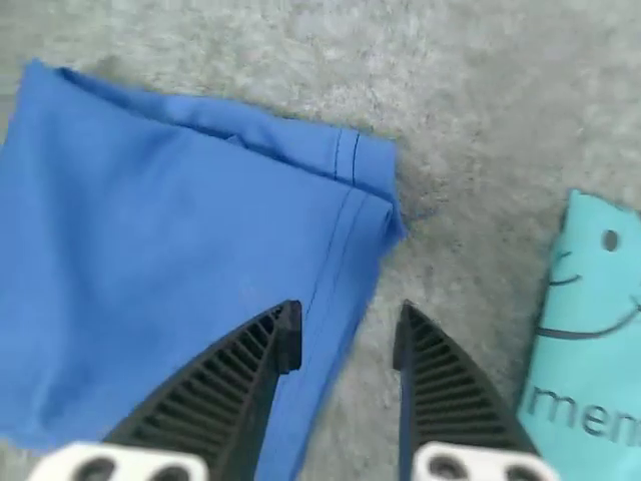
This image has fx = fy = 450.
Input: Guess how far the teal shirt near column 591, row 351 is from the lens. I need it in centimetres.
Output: 20.5 centimetres
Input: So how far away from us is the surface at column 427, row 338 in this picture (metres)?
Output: 0.116 metres
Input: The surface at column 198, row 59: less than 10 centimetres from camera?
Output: No
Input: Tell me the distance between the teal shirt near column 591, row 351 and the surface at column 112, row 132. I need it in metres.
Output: 0.235 metres
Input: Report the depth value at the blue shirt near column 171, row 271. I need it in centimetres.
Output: 20.4 centimetres
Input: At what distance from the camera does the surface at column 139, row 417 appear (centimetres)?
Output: 8.3 centimetres
